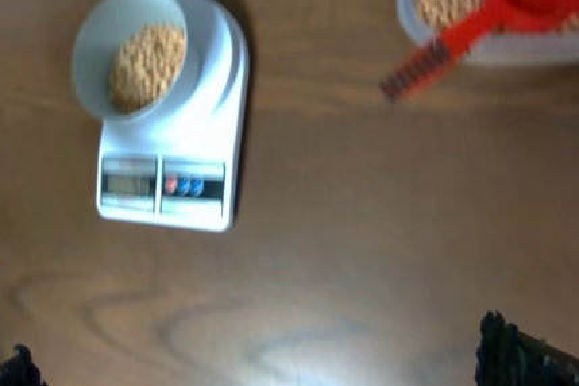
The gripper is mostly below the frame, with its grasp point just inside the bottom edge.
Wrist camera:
> Before approaching the bowl at (142, 6), how far must I move horizontally and vertically to be lined up (cm)?
Left: 9.2 centimeters and up: 7.9 centimeters
> The red scoop: offset from the fingertips, in the hand frame (cm)?
Right: 18.7 centimeters, up: 8.1 centimeters and forward: 24.6 centimeters
